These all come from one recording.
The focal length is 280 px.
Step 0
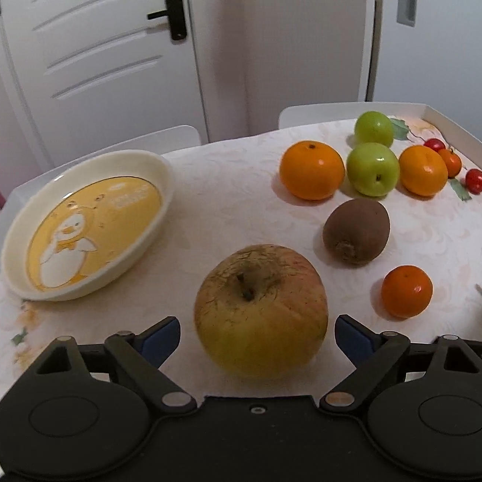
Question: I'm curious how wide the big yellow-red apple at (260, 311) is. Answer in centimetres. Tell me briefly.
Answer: 6.4 cm

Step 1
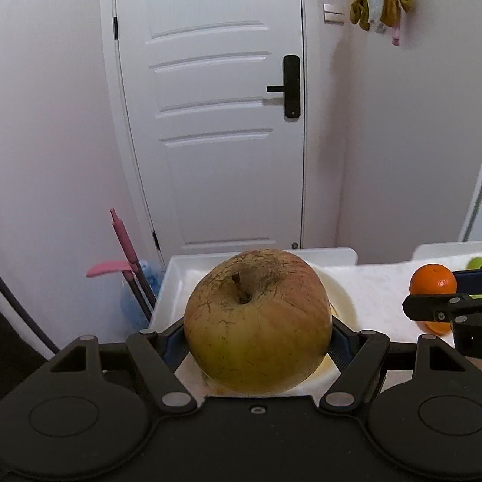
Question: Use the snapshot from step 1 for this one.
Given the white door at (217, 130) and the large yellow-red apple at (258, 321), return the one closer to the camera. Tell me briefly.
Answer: Closer: the large yellow-red apple

